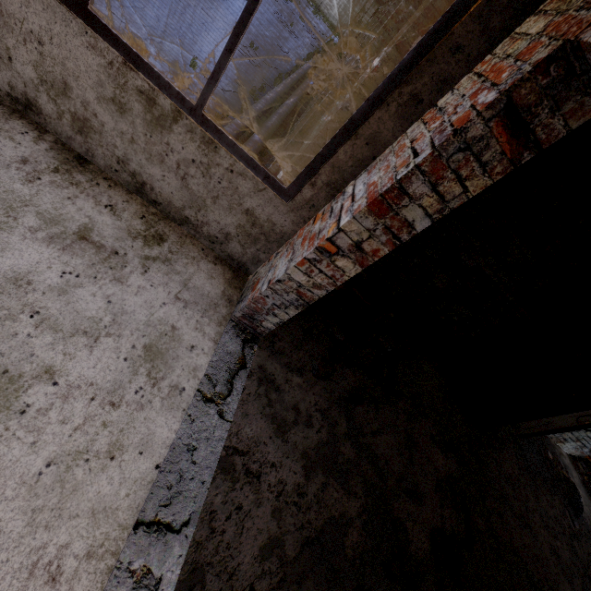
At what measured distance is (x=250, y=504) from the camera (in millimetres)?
1766

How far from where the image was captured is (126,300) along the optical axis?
187 centimetres

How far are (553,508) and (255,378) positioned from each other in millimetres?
5756

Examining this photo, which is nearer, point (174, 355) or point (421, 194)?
point (421, 194)

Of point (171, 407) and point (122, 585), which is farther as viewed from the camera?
point (171, 407)

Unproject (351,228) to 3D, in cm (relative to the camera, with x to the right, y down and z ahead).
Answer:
(30, -36, 159)

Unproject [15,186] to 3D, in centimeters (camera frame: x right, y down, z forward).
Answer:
(-167, -65, 176)

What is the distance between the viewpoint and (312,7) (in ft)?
171

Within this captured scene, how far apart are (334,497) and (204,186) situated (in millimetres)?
2467

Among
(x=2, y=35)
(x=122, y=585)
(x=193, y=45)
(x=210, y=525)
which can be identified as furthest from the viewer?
(x=193, y=45)

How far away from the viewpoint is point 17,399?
52.7 inches

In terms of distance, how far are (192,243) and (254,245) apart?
0.52m

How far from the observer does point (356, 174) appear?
189 centimetres

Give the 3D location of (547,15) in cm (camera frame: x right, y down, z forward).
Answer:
(101, -112, 118)

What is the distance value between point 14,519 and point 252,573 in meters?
1.16

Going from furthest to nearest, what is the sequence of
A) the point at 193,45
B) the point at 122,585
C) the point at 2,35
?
the point at 193,45
the point at 2,35
the point at 122,585

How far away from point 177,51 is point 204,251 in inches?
634

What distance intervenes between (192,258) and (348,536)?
235cm

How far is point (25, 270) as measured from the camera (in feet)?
5.24

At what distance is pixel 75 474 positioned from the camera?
1348mm

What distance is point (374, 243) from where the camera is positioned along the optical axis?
5.34 ft

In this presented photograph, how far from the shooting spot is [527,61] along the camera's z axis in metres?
1.08

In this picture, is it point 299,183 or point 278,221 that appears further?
point 278,221
